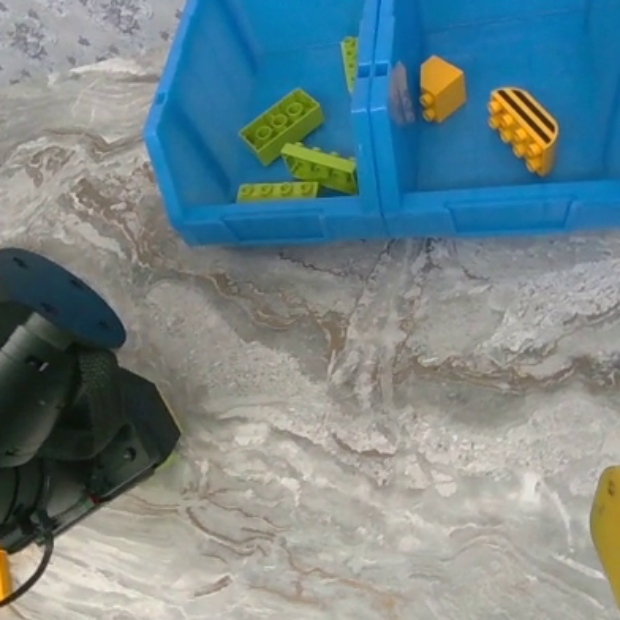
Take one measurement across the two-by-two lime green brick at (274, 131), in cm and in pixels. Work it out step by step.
Physical size ≈ 6.5 cm
Opposite edges: (252, 149), (315, 101)
Size in the image = √((315 - 252)² + (149 - 101)²) = 79 px
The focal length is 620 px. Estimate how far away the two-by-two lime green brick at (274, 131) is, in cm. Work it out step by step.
Depth = focal length × physical size / size in the image = 620 × 6.5 / 79 = 51.0 cm
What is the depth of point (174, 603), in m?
0.37
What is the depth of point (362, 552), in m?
0.35
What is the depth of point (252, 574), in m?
0.36
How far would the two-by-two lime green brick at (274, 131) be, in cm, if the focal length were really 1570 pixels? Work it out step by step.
Depth = focal length × physical size / size in the image = 1570 × 6.5 / 79 = 129.2 cm
